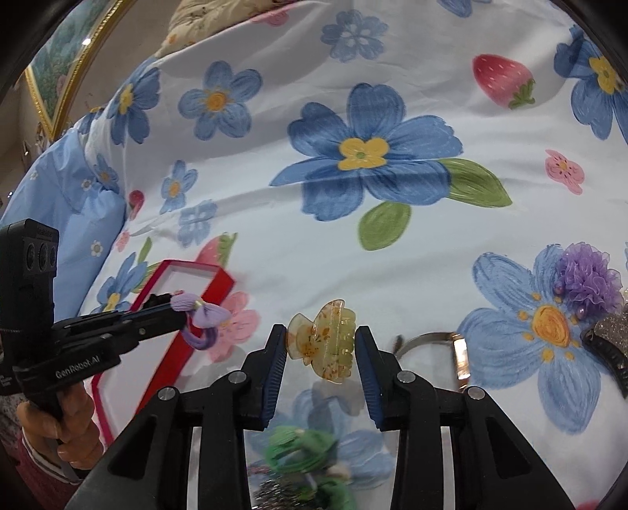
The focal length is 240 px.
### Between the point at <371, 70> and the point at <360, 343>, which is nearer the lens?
Should be the point at <360, 343>.

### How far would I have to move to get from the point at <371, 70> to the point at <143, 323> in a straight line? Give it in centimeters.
roughly 43.5 cm

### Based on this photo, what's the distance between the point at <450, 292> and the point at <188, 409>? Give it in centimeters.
That's roughly 18.5 cm.

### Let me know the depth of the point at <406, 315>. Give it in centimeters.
17.3 cm.

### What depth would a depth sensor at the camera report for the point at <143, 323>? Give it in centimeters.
Approximately 13.3 cm.

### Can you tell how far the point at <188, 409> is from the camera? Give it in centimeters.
The camera is 6.2 cm from the point at <188, 409>.

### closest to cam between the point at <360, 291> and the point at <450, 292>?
The point at <450, 292>, it seems.

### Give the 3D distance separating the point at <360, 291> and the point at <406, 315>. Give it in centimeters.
Just about 4.5 cm.

